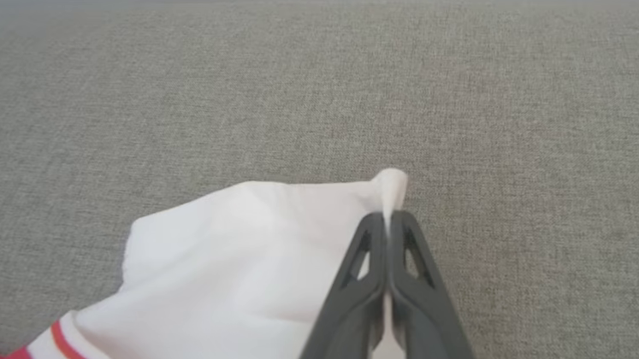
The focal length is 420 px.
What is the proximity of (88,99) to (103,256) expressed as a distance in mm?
97

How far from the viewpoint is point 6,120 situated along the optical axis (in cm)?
25.4

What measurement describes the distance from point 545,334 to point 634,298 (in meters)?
0.04

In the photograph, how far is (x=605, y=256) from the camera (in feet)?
0.44

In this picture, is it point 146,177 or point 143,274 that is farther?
point 146,177

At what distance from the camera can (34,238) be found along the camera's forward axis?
0.675 feet

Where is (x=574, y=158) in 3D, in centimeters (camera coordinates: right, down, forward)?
(10.4, -1.0, 15.7)

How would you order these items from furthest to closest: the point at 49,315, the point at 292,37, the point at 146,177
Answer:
the point at 292,37, the point at 146,177, the point at 49,315

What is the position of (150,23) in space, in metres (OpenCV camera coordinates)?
(-0.097, -0.091, 0.275)

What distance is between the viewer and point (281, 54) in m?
0.23

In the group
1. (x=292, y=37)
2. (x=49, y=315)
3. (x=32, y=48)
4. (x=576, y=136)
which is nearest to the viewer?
(x=576, y=136)

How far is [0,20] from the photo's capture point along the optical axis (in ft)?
1.04

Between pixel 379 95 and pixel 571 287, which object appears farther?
pixel 379 95

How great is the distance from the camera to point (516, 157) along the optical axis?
16.3cm

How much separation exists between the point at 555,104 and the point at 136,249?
0.615 feet

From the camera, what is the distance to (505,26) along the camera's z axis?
20.7 cm

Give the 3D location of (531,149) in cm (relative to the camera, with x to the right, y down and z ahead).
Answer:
(8.8, -1.4, 16.4)

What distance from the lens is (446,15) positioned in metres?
0.22

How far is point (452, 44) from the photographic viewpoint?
208 mm

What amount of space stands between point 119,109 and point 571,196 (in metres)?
0.22

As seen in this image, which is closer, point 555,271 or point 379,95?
point 555,271

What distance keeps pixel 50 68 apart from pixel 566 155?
0.28 meters

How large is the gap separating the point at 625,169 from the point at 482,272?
7.4 cm
